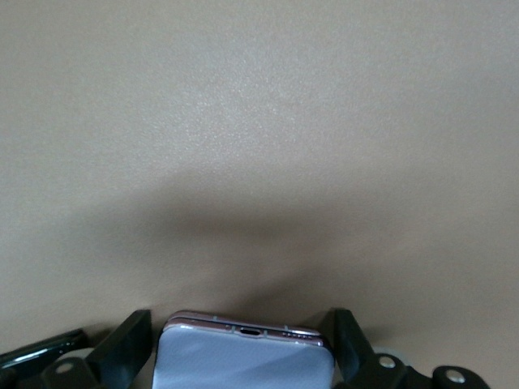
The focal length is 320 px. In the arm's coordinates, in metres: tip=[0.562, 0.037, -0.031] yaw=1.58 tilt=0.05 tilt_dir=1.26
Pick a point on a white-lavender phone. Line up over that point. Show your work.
White-lavender phone: pixel (247, 356)
Spot straight below the gripper: (242, 316)
Gap right in the picture ≈ 0.002 m
Gap up in the picture ≈ 0.000 m
Picture right, in the arm's axes = (cos(yaw), sin(yaw)) = (cos(1.58), sin(1.58)) = (-0.009, 1.000)
Picture up, in the arm's axes = (-sin(yaw), cos(yaw)) = (-1.000, -0.009)
Move = gap right * picture right + gap up * picture up = 0.002 * (-0.009, 1.000) + 0.000 * (-1.000, -0.009) = (0.000, 0.002) m
New position = tip + move = (0.562, 0.037) + (0.000, 0.002) = (0.562, 0.039) m
Distance to move = sqrt(0.000^2 + 0.002^2) = 0.002 m
Already lined up (within 0.02 m)? 0.002 < 0.02, so yes
